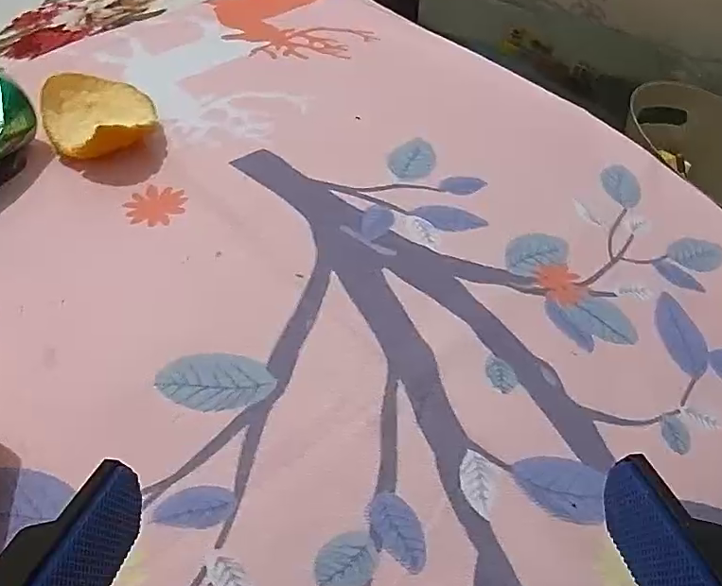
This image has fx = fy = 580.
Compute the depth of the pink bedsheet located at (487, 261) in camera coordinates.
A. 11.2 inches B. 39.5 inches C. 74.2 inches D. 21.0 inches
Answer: A
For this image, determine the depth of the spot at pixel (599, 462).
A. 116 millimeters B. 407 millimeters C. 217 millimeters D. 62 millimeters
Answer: C
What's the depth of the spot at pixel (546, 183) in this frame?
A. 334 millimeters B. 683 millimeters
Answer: A
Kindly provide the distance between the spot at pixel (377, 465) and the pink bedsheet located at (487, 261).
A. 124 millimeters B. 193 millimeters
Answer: A
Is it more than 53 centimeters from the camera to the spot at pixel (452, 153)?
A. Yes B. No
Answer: B
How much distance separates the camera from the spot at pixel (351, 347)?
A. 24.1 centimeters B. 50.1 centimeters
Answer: A
